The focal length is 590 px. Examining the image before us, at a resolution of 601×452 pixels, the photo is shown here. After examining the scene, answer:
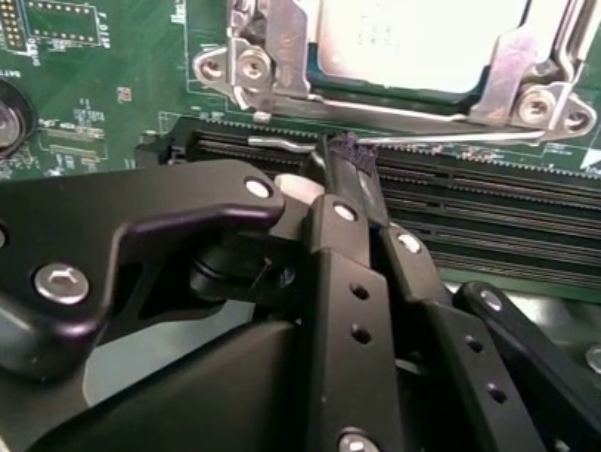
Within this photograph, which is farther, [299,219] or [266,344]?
[299,219]

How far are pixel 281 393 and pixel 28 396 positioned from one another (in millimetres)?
31

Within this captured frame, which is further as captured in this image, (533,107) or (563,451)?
(533,107)

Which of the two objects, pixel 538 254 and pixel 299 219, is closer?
pixel 299 219

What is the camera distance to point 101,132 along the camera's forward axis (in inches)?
6.71

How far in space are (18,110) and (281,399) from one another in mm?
131

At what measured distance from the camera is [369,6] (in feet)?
0.419

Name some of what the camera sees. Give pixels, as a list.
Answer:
- thin wire lever (459, 136)

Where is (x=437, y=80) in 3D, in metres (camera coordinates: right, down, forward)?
(0.032, -0.034, 0.137)

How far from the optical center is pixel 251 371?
0.079m

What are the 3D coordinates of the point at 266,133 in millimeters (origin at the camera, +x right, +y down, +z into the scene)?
(-9, -25, 160)

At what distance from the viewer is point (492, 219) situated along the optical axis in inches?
6.61

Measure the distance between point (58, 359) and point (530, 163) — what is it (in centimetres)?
13.0

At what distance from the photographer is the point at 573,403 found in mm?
99

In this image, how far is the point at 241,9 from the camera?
0.134m

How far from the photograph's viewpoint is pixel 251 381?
77mm

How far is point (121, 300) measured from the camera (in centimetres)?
9.9
